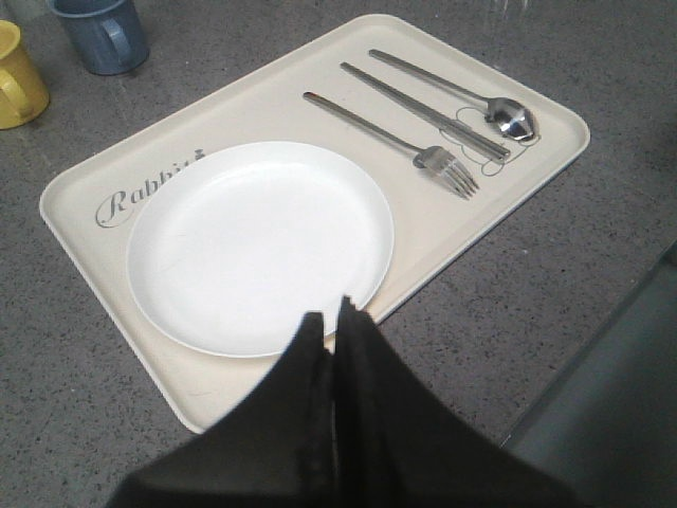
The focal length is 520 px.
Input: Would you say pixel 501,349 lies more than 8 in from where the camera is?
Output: Yes.
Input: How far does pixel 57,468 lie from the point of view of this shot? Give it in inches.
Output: About 11.5 in.
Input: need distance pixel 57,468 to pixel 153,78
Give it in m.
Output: About 0.357 m.
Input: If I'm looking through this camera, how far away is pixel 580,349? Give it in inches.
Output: About 12.7 in.
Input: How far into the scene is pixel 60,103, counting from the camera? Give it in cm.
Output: About 49.3 cm.
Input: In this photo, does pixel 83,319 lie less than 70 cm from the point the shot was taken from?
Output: Yes.
